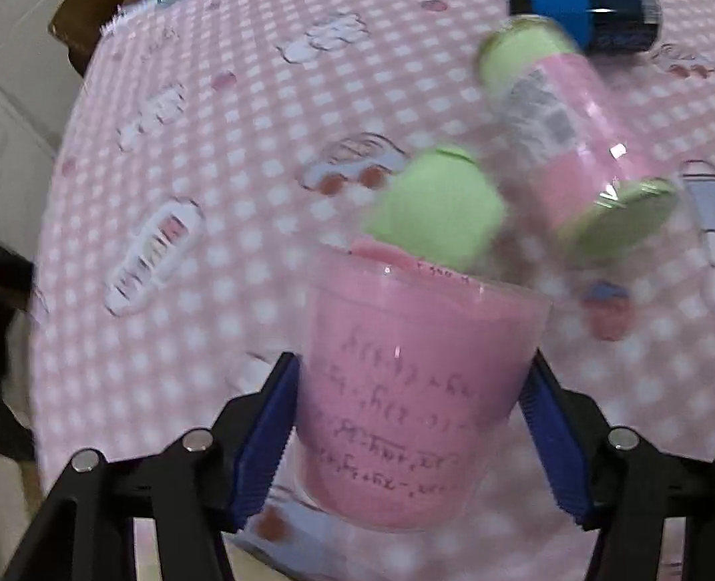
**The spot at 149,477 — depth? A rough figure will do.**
around 7cm

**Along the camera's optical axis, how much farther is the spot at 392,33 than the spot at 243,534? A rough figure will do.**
around 11cm

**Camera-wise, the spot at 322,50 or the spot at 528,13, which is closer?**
the spot at 528,13

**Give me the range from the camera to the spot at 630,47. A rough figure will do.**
around 21cm

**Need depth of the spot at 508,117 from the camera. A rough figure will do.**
around 19cm

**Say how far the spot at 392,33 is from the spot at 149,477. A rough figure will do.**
around 34cm

